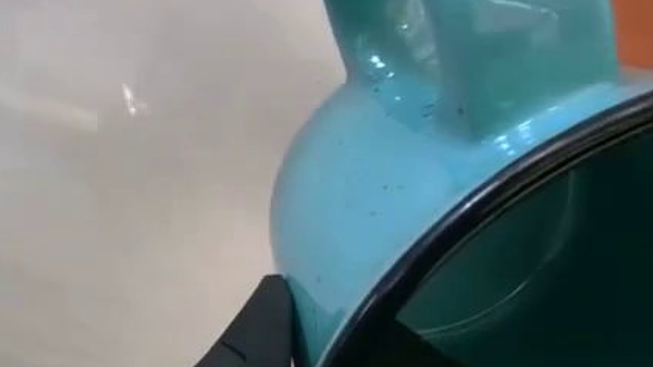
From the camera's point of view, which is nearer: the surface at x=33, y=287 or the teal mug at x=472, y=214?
the teal mug at x=472, y=214
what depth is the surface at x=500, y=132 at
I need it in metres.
about 0.086 m
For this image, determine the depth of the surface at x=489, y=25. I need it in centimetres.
about 8.3 cm
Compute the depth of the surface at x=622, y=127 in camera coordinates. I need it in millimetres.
about 71 mm
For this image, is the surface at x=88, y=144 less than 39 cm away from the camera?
yes
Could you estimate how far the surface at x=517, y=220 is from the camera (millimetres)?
about 126 mm
